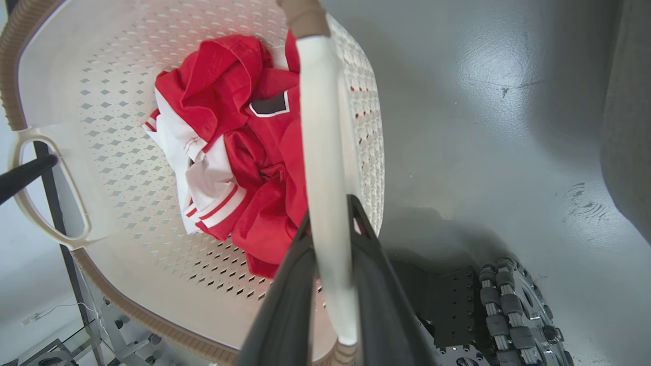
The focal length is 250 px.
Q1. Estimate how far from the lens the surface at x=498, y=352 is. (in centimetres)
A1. 22.0

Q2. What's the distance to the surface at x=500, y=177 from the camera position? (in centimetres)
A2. 30.0

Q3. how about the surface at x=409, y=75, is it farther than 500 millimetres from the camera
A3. no

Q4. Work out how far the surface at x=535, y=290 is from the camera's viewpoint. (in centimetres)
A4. 31.3

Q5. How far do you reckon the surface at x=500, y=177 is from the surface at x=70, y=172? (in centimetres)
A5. 45.3

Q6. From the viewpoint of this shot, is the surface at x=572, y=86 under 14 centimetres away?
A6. no

